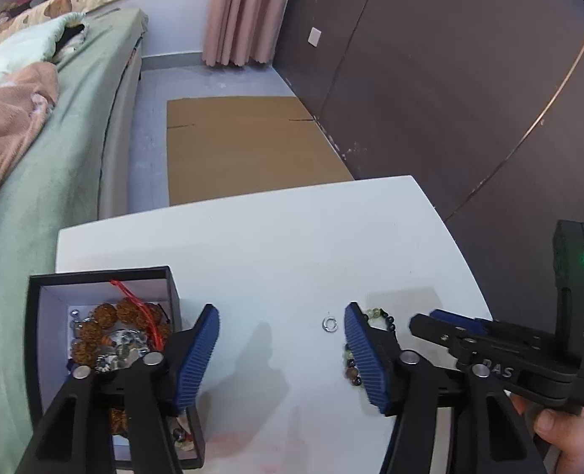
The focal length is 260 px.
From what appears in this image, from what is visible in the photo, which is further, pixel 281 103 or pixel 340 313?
pixel 281 103

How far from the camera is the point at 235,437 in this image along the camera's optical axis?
13.9 centimetres

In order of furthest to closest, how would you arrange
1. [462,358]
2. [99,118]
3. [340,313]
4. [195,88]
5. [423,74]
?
[195,88], [423,74], [99,118], [340,313], [462,358]

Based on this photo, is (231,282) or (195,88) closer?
(231,282)

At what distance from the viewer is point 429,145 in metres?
0.660

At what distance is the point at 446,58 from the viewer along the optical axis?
1.636 ft

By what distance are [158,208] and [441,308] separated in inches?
30.19

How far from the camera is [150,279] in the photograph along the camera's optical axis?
137 mm

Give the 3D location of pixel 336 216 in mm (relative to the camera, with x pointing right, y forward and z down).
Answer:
(47, 269, -21)

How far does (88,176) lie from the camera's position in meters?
0.289

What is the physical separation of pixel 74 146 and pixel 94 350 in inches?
11.66

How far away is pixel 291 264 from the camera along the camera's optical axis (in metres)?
0.226

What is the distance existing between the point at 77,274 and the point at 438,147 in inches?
31.83

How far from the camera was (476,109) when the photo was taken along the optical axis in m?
0.484

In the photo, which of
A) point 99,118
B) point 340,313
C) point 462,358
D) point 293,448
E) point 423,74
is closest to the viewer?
point 462,358

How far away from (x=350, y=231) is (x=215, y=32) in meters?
1.399

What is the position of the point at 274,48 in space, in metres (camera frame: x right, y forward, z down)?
(-0.095, 1.308, -1.184)

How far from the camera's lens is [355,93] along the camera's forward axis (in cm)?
88.4

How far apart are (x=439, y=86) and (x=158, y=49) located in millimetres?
1482

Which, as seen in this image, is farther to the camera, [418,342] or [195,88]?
[195,88]

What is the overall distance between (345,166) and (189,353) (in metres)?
1.057

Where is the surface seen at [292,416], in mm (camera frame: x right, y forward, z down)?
(2, 159, 133)

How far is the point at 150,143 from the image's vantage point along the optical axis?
2.787ft
